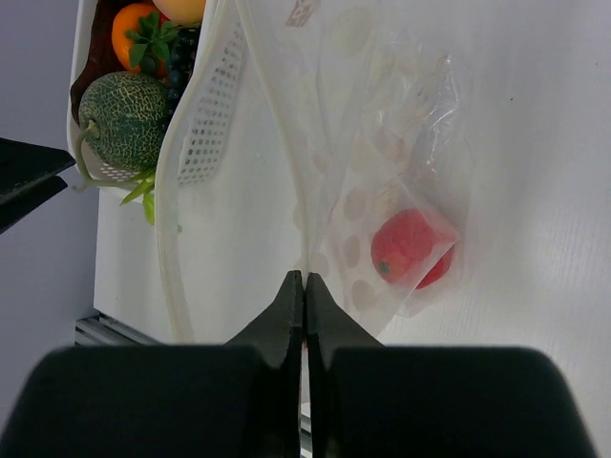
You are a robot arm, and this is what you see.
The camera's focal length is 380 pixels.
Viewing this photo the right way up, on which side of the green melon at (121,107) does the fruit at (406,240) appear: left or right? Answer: right
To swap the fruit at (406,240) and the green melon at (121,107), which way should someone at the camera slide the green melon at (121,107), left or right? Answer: right
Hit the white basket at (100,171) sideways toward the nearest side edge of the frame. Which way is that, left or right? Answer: left
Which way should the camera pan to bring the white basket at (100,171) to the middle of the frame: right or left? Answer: left
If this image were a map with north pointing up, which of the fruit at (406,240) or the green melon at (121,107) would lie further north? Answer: the green melon
